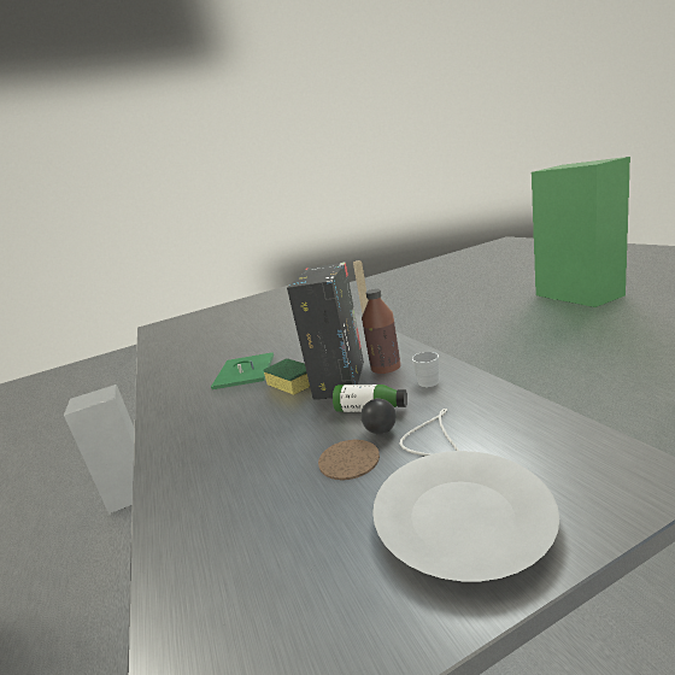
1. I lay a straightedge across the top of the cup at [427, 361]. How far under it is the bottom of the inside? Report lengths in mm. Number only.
49
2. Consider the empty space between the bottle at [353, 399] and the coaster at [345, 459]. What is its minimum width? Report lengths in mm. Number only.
74
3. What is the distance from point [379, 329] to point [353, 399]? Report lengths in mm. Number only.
180
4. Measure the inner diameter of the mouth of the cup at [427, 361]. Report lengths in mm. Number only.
46
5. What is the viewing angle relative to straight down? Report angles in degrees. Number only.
70
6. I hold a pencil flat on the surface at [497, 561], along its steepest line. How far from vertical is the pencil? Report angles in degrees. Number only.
69
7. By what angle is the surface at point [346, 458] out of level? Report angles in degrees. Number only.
0
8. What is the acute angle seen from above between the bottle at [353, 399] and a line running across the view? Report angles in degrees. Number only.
19
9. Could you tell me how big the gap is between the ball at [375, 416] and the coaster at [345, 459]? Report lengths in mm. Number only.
15
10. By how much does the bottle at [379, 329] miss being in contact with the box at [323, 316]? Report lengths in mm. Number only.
19
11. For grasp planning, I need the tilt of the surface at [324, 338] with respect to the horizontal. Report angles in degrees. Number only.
90
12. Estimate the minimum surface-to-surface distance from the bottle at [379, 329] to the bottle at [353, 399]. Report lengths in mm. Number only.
121
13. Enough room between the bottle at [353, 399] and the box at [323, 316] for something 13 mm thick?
yes
